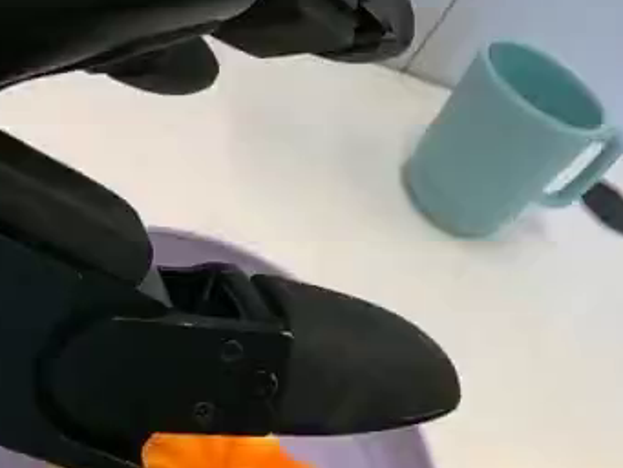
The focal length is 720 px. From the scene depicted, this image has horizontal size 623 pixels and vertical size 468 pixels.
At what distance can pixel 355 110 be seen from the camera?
46.3 centimetres

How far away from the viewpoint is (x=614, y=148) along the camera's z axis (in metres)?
0.397

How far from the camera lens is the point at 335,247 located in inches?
14.88

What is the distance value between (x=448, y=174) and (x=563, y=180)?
0.122m

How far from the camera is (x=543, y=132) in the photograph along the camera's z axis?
0.359 meters

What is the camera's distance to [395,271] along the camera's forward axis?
38.7cm

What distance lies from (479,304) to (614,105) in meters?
0.255

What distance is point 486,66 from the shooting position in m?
0.365

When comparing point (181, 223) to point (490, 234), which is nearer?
point (181, 223)

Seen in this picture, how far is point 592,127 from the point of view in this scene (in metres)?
0.382

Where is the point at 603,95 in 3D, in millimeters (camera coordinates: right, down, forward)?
(221, -105, 550)

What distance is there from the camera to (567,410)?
0.377 m

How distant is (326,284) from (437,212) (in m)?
0.096

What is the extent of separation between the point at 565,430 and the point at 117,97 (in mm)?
285

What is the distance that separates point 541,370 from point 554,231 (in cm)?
12.0

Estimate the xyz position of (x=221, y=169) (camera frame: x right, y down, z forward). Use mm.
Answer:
(-47, -34, 377)

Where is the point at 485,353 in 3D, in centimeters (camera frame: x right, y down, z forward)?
(8.8, 6.1, 37.6)

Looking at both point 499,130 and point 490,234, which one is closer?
point 499,130

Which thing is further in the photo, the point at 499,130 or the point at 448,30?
the point at 448,30

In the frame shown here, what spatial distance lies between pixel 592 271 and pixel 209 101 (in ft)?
0.859

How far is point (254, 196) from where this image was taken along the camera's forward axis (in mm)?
374
